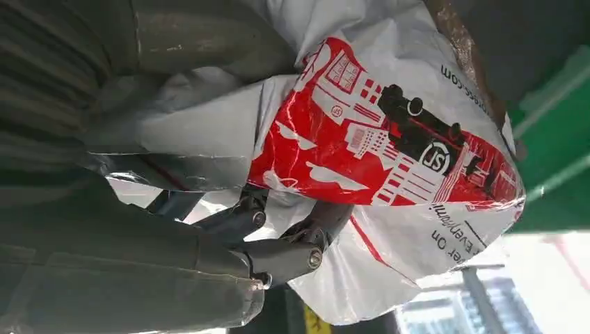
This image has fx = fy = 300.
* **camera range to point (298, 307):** 27.5 centimeters
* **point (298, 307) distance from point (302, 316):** 0.9 centimeters
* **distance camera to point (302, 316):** 27.1 centimeters
